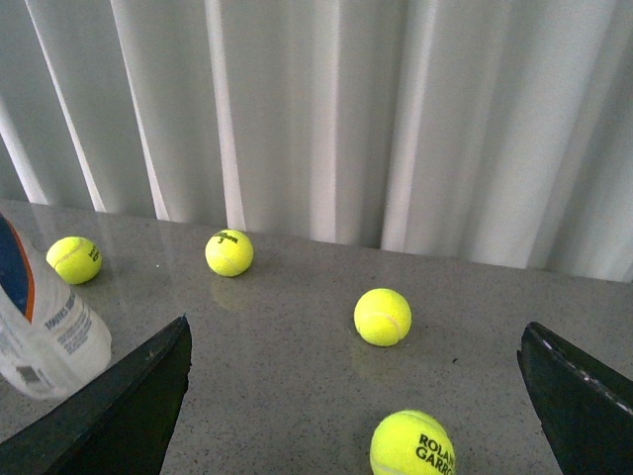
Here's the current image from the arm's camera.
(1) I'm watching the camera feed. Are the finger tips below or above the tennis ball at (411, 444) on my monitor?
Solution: above
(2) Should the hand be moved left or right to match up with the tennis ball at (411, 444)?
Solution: right
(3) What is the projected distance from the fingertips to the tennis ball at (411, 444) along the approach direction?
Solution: 10.5 cm
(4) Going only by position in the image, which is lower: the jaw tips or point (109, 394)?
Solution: point (109, 394)
